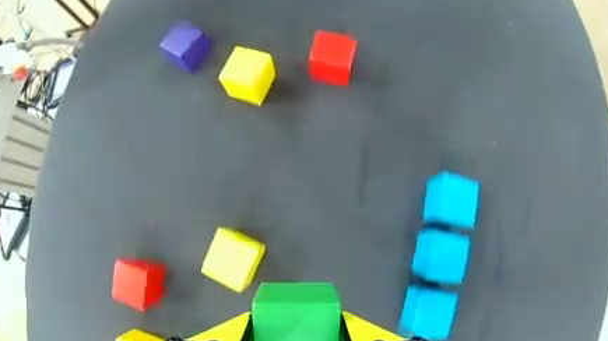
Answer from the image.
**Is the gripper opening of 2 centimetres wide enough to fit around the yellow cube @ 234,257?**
nope

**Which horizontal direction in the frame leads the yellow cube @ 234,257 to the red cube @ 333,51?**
right

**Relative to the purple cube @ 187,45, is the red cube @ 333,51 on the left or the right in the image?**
right

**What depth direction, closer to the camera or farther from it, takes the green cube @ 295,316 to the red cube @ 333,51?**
farther

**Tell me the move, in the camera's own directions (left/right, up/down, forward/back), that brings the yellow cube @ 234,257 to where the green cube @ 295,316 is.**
right: 4.2 centimetres, down: 0.5 centimetres, back: 8.9 centimetres

